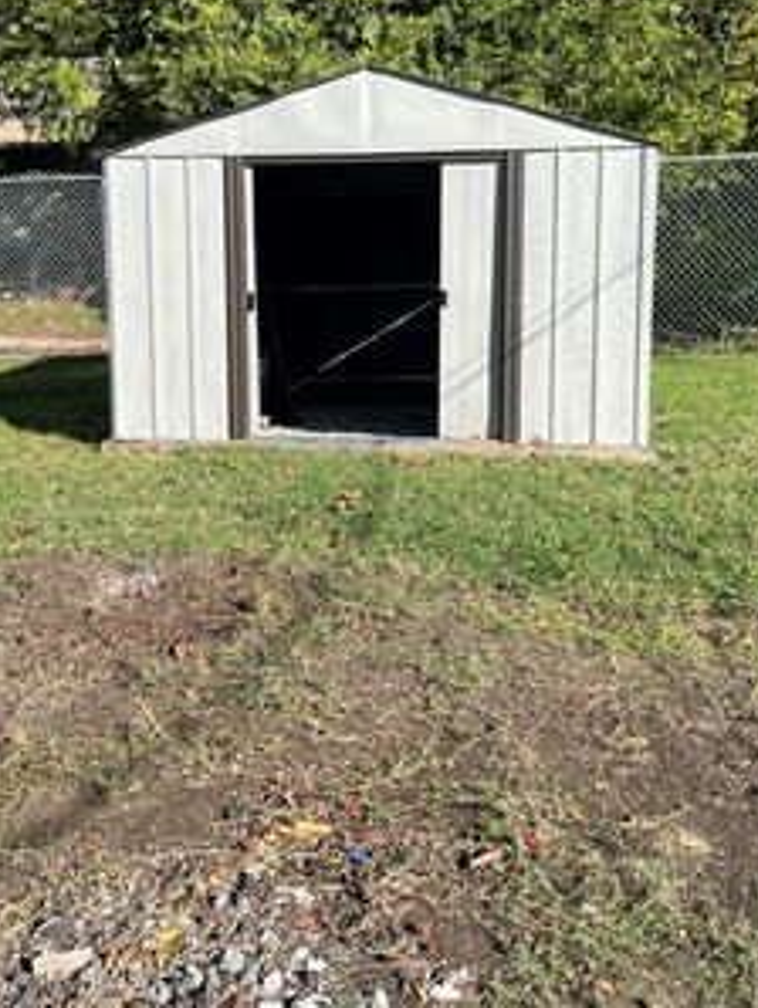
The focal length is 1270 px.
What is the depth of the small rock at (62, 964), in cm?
280.3
